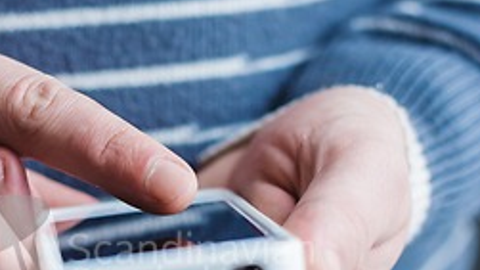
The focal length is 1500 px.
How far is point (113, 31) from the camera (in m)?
0.473
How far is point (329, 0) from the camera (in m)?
0.521
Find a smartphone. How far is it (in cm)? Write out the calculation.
Position in the image: (173, 259)
Endpoints: (60, 263), (303, 253)
Span in the image = sqrt((303 - 60)^2 + (263 - 253)^2) = 243 px
Physical span ≈ 6.0 cm
Depth = focal length * physical span / span in the image = 1500 * 6.0 / 243 = 37.0 cm
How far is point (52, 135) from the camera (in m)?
0.391
